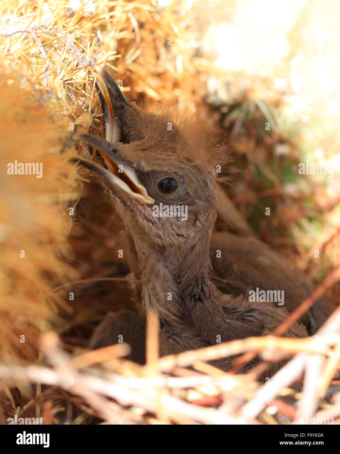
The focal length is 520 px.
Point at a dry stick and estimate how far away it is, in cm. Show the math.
Location: (246, 347)
Endpoints: (159, 359), (337, 339)
Apparent size = √((337 − 159)² + (359 − 339)²) = 179 px
Real size ≈ 7.5 cm
Distance = focal length × real size ÷ apparent size = 520 × 7.5 ÷ 179 = 21.8 cm
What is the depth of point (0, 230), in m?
0.202
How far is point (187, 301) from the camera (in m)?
0.277
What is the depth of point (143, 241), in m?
0.264
